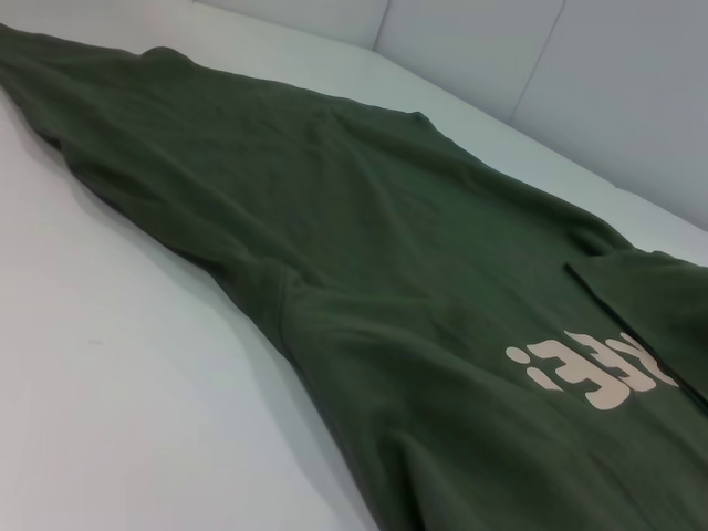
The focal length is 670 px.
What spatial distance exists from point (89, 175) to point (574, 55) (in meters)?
0.888

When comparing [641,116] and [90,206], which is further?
[641,116]

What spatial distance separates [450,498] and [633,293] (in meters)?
0.341

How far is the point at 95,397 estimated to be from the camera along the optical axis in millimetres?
230

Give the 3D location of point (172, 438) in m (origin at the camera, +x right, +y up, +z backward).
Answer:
(-0.058, -0.056, -0.226)

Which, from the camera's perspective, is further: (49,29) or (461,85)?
(461,85)

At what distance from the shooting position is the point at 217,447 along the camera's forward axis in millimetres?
229

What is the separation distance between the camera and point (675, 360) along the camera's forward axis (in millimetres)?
432

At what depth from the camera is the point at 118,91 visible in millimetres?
530

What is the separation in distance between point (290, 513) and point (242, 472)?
2.1cm

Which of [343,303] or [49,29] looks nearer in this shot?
[343,303]

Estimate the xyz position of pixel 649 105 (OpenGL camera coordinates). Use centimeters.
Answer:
(43.2, 23.6, -97.2)

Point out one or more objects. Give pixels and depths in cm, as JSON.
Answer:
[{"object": "shirt", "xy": [366, 253], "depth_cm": 41.4}]

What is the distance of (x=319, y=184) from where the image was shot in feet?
1.642

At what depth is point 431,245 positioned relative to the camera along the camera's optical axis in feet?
1.536

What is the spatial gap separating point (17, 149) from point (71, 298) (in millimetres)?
153

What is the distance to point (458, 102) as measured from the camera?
3.704ft

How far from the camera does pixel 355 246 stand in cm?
42.1
